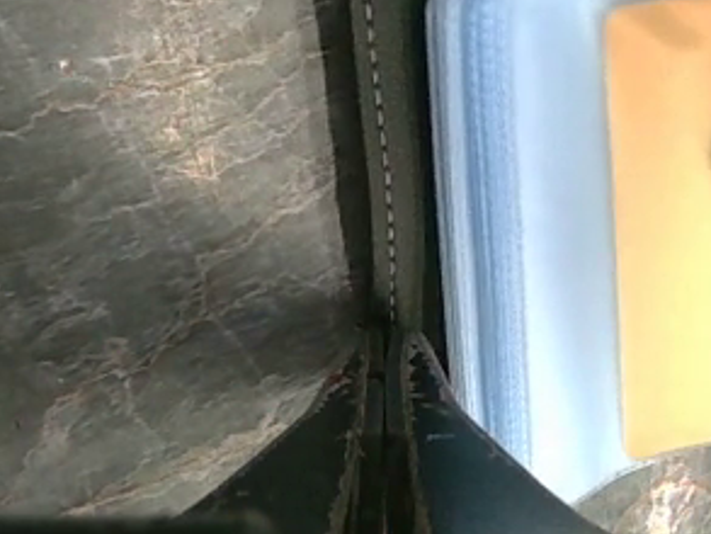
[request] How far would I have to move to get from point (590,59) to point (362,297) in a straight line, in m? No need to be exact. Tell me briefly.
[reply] The vector from point (590,59) to point (362,297) has a length of 0.05 m.
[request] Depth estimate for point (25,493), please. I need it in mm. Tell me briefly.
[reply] Relative to the camera, point (25,493) sits at a depth of 135 mm.
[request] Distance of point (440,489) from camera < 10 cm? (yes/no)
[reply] Yes
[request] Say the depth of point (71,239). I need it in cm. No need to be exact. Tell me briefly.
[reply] Point (71,239) appears at a camera distance of 13 cm.
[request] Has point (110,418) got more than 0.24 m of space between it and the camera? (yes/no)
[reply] No
